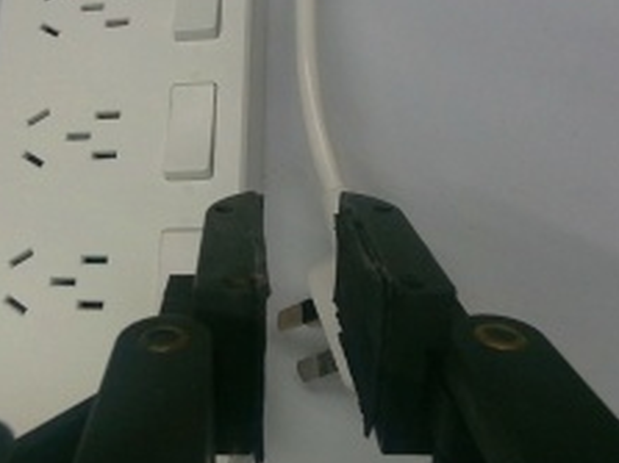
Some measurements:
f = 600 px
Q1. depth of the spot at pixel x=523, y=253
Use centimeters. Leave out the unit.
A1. 17.7

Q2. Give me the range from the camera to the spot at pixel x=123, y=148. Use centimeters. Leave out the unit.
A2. 17.1

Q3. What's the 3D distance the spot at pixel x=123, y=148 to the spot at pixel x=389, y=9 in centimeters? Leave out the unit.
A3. 9.7

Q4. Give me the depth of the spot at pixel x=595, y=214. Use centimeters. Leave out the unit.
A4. 17.7

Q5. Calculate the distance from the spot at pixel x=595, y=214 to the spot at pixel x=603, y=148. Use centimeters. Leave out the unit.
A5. 2.0

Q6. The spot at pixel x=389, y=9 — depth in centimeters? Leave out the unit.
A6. 19.6

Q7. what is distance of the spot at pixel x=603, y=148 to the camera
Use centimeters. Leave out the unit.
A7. 18.0

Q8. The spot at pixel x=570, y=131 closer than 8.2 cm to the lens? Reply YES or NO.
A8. NO.

